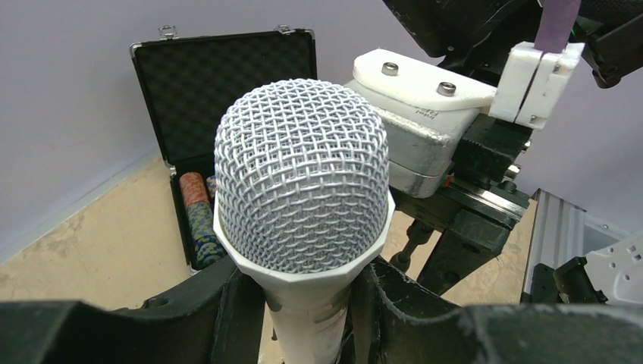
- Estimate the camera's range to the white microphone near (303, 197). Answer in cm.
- 6.8 cm
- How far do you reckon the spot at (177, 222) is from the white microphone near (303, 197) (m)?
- 0.548 m
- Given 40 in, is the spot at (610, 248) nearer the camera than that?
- yes
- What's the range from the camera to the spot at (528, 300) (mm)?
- 536 mm
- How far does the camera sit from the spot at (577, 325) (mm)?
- 30 mm
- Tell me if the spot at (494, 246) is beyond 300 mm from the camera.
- no
